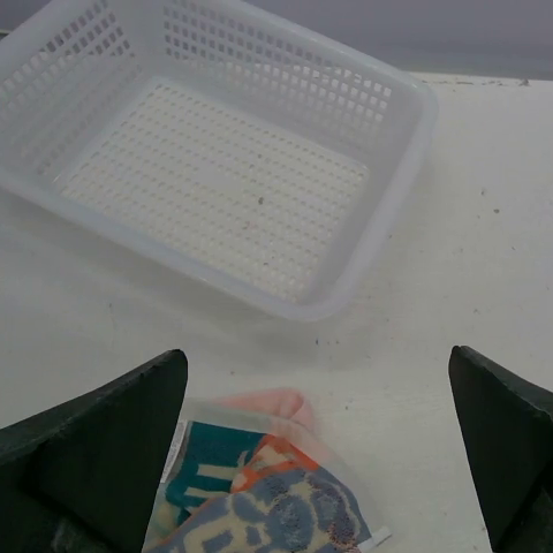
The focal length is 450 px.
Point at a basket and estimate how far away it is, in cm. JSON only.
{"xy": [206, 133], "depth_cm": 47.9}
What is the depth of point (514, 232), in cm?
48.3
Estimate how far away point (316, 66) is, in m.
0.43
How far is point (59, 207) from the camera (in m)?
0.31
